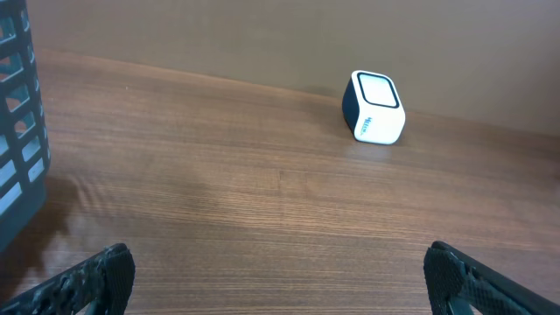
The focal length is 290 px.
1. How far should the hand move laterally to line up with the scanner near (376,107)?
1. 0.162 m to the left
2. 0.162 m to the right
2
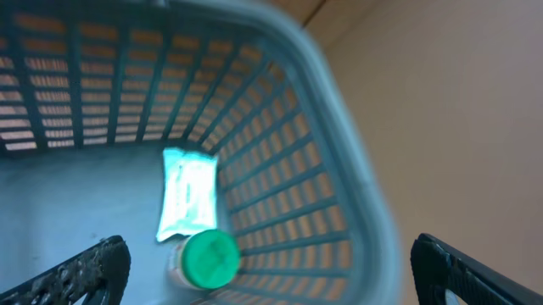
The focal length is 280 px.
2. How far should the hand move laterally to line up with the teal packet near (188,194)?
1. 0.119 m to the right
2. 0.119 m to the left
2
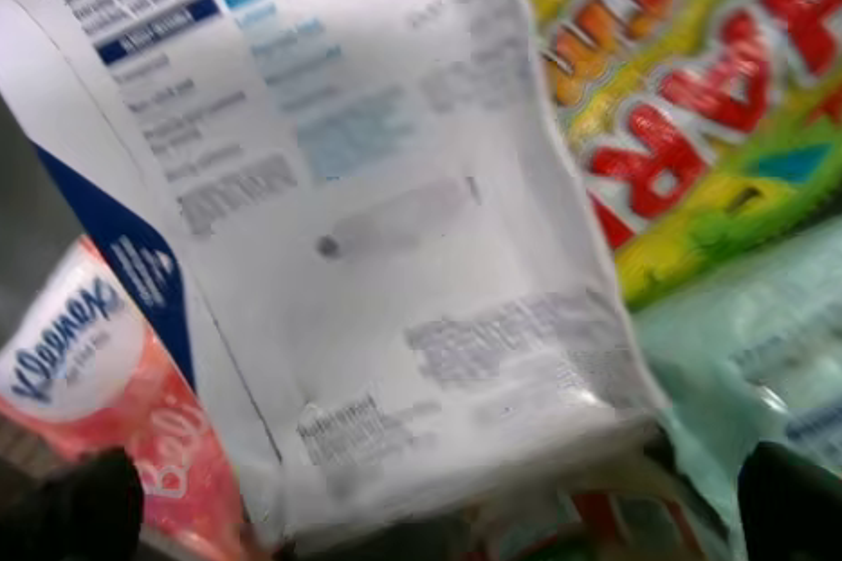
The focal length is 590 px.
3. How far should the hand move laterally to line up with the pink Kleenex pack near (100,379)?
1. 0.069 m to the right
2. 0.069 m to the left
2
